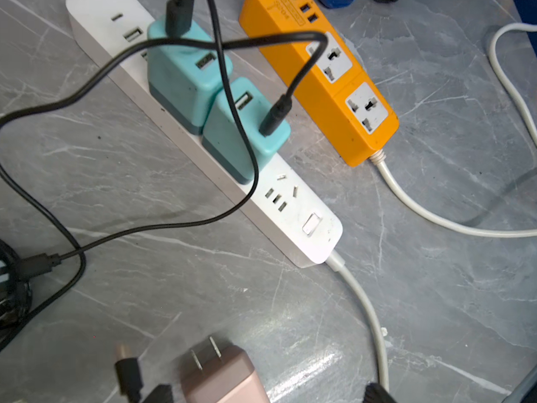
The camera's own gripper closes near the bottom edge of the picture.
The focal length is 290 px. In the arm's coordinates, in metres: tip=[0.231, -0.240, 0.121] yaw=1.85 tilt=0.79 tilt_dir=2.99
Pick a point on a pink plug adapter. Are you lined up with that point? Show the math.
Pink plug adapter: at (224, 391)
Where the gripper would land if it went straight down: (213, 357)
Gap right in the picture ≈ 0.005 m
Gap up in the picture ≈ -0.016 m
Picture right, in the arm's axes = (cos(yaw), sin(yaw)) = (cos(1.85), sin(1.85)) = (-0.276, 0.961)
Picture up, in the arm's axes = (-sin(yaw), cos(yaw)) = (-0.961, -0.276)
Move = gap right × picture right + gap up × picture up = 0.005 × (-0.276, 0.961) + (-0.016) × (-0.961, -0.276) = (0.014, 0.009) m
Target = tip + move = (0.231, -0.240) + (0.014, 0.009) = (0.245, -0.231) m
Distance to move = √(0.014² + 0.009²) = 0.017 m
Lined up (within 0.02 m)? 0.017 < 0.02, so yes
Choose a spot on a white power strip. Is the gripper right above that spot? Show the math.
White power strip: at (111, 19)
Where the gripper would land if it went straight down: (213, 357)
Gap right in the picture ≈ -0.075 m
Gap up in the picture ≈ 0.191 m
Picture right, in the arm's axes = (cos(yaw), sin(yaw)) = (cos(1.85), sin(1.85)) = (-0.276, 0.961)
Picture up, in the arm's axes = (-sin(yaw), cos(yaw)) = (-0.961, -0.276)
Move = gap right × picture right + gap up × picture up = -0.075 × (-0.276, 0.961) + 0.191 × (-0.961, -0.276) = (-0.163, -0.125) m
Target = tip + move = (0.231, -0.240) + (-0.163, -0.125) = (0.068, -0.365) m
Distance to move = √((-0.163)² + (-0.125)²) = 0.205 m
Lined up (within 0.02 m)? 0.205 ≥ 0.02, so no
